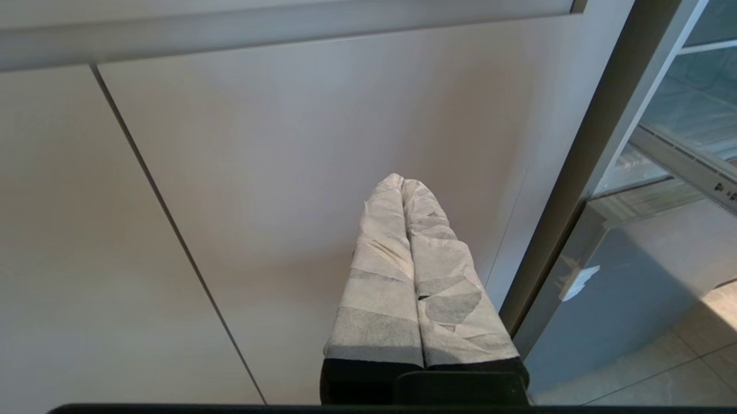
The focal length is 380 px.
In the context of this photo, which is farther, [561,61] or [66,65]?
[561,61]

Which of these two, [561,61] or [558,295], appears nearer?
[561,61]

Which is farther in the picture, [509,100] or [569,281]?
[569,281]

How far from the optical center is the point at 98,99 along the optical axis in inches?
11.64

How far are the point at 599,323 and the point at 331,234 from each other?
0.699 metres

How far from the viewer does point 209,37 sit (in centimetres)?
29.3

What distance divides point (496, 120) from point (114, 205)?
0.416 metres

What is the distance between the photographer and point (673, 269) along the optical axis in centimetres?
75.1

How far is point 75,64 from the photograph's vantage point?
0.278m

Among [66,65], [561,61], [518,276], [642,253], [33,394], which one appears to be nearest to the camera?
[66,65]

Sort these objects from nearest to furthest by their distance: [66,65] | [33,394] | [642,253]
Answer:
1. [66,65]
2. [33,394]
3. [642,253]

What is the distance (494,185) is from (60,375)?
64.3 cm

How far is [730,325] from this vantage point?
1.268 metres

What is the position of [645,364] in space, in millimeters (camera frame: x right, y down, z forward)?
(880, 488, 1171)

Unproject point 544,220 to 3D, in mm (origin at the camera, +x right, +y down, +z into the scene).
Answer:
(314, 17, 662)

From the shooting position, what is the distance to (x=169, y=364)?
563 mm

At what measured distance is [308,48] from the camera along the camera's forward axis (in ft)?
1.040

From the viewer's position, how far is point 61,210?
0.345 metres

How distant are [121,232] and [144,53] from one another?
19.1 centimetres

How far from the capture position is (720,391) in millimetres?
1119

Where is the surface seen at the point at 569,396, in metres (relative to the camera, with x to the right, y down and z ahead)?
(0.599, 0.551, 1.100)

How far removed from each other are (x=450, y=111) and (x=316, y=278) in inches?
11.44

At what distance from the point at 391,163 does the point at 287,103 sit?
0.467 feet
